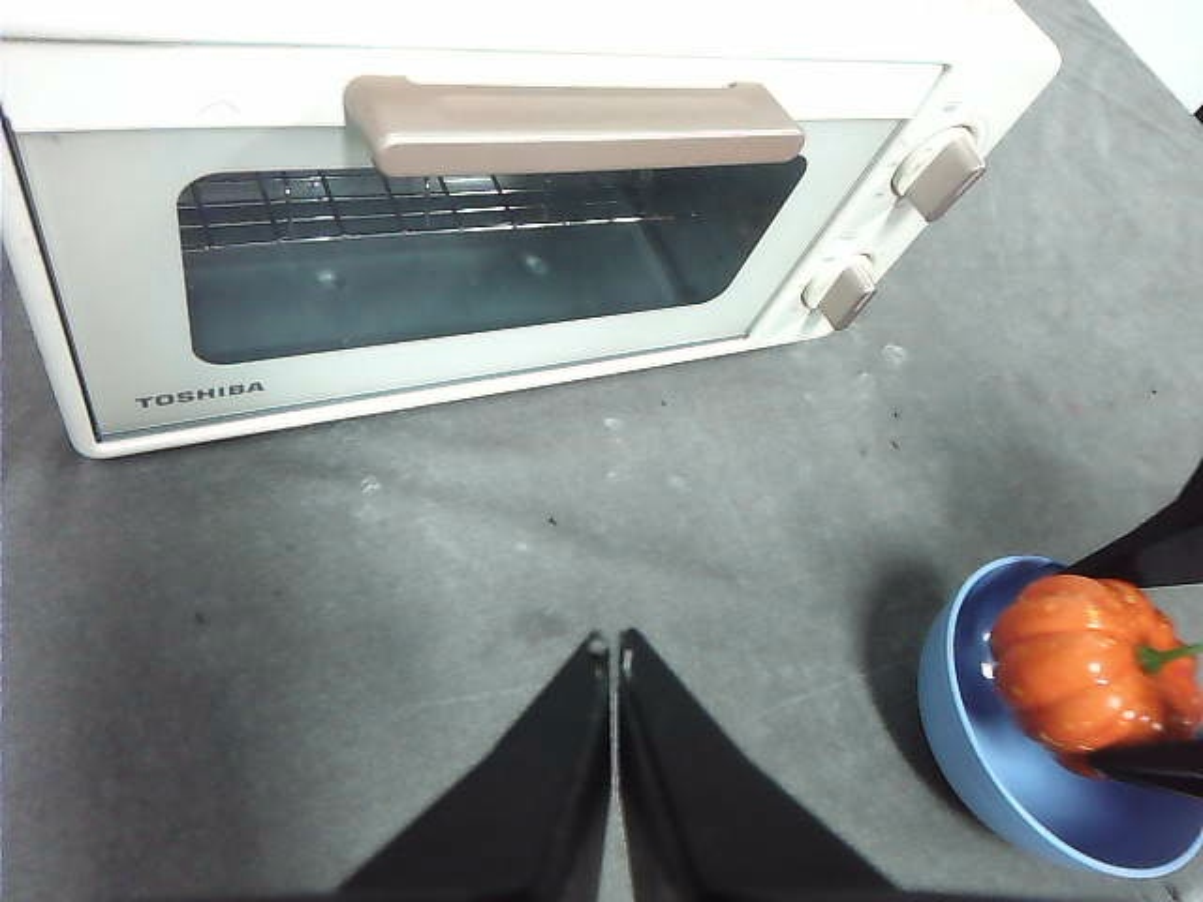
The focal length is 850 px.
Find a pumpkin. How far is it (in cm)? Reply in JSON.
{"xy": [1081, 664], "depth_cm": 33.2}
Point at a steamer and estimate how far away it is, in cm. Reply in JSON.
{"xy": [470, 226], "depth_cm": 41.6}
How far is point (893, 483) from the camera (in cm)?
47.3
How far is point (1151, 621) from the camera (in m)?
0.344
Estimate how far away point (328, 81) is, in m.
0.213
